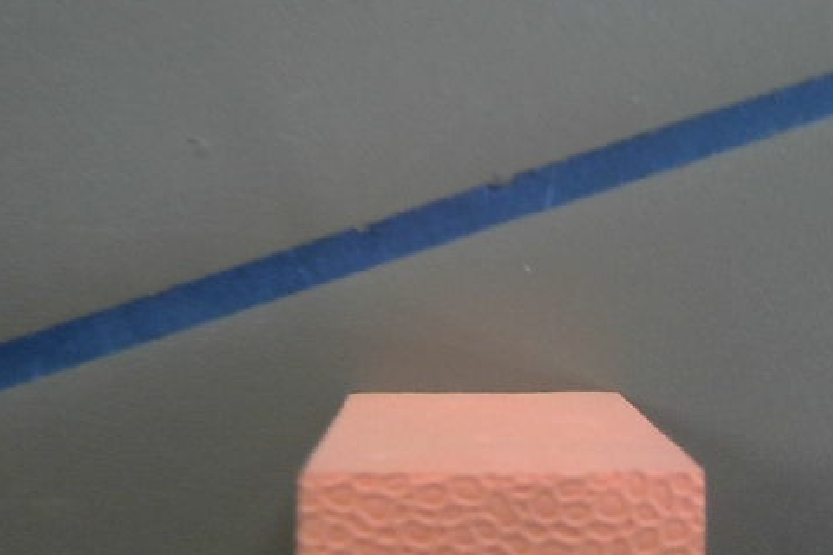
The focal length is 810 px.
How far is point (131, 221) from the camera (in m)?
0.176
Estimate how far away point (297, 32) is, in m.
0.180
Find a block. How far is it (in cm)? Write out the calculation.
Location: (549, 503)
Edge pixels: (299, 504), (703, 504)
Span in pixels = 703 - 299 = 404 px
Physical span ≈ 5.9 cm
Depth = focal length * physical span / span in pixels = 810 * 5.9 / 404 = 11.8 cm
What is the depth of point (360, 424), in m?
0.149
